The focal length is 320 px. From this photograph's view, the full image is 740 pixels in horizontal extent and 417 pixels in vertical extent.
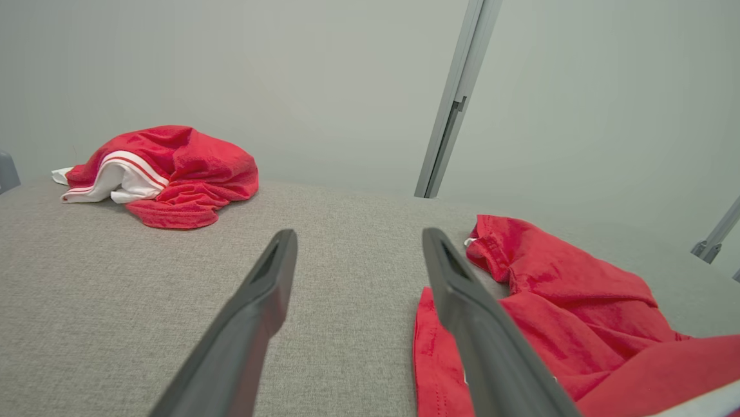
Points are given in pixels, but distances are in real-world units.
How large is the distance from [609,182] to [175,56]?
1.135 meters

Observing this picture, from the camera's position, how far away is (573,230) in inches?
20.20

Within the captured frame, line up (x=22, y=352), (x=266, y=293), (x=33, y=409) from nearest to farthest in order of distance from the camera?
1. (x=266, y=293)
2. (x=33, y=409)
3. (x=22, y=352)

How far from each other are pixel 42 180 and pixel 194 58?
1.221 ft

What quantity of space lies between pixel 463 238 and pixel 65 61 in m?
0.833

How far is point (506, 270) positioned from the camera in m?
0.315

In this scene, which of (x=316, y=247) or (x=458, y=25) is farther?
(x=458, y=25)

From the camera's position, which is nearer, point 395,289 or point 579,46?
point 395,289

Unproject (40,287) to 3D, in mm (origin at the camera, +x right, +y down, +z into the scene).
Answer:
(-252, 60, 227)

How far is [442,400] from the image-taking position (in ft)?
0.651

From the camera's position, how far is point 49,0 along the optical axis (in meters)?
0.557

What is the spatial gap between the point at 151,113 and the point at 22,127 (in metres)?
0.296

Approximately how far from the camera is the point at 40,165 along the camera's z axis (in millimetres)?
702

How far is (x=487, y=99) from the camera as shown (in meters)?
0.756

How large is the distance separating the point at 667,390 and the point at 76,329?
0.403 m

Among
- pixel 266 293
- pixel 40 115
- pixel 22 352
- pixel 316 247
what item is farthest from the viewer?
pixel 40 115

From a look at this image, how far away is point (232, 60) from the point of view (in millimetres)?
649

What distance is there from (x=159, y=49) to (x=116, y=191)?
44.6cm

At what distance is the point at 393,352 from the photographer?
23.2cm

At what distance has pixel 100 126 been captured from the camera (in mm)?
676

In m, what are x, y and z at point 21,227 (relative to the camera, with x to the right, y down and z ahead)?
(-0.338, 0.018, 0.288)

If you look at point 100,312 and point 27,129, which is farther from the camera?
point 27,129

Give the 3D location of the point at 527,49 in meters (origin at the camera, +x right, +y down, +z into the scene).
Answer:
(0.354, -0.358, 0.708)
